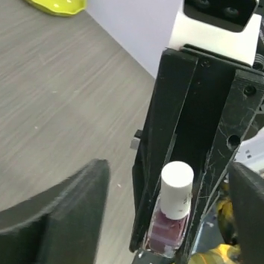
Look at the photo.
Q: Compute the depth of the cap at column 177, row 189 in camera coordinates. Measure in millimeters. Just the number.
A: 137
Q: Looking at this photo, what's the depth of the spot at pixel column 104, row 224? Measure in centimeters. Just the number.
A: 55
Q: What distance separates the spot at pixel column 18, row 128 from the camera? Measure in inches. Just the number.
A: 21
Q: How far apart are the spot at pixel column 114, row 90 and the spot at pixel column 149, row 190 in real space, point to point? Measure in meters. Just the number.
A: 0.57
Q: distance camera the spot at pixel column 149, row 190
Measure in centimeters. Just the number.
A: 17
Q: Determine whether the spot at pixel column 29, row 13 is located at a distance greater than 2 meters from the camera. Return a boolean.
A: false
